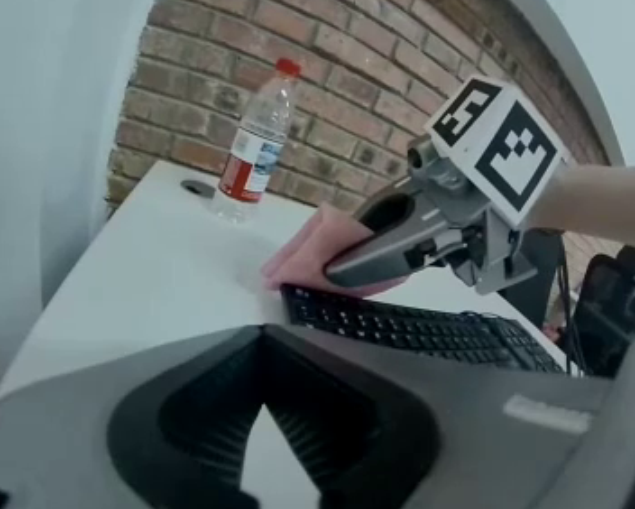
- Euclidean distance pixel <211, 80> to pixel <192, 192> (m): 0.218
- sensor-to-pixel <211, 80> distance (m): 0.393
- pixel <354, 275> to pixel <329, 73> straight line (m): 0.435
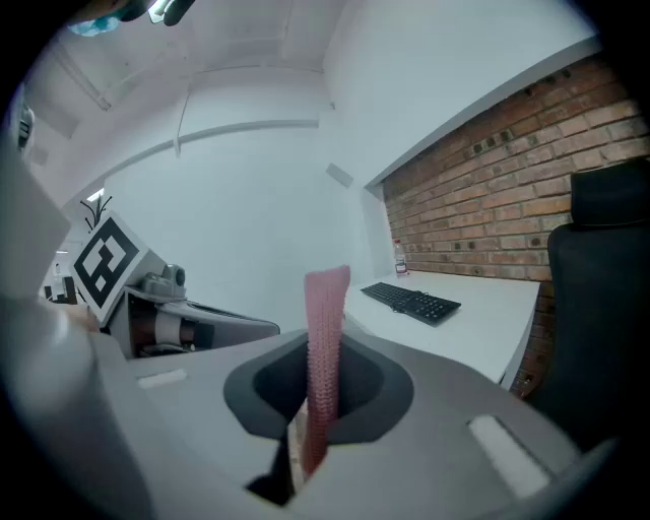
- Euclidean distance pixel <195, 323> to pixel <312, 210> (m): 1.110
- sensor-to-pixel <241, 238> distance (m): 0.981
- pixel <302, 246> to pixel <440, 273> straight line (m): 0.903
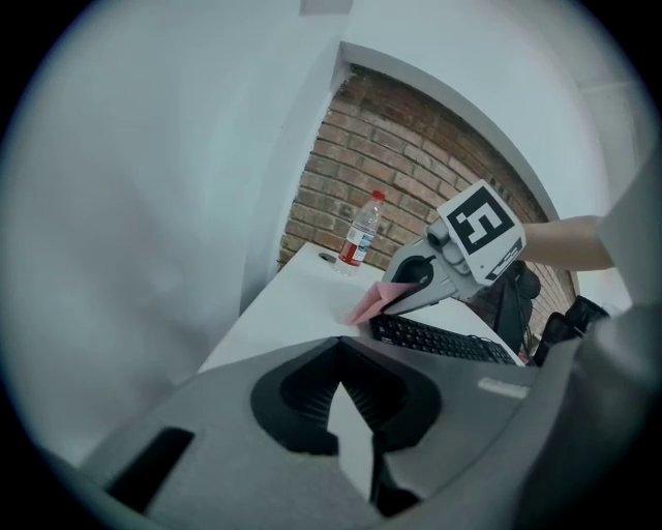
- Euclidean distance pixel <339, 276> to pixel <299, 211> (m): 0.297
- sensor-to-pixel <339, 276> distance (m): 0.392
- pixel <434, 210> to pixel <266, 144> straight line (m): 0.591
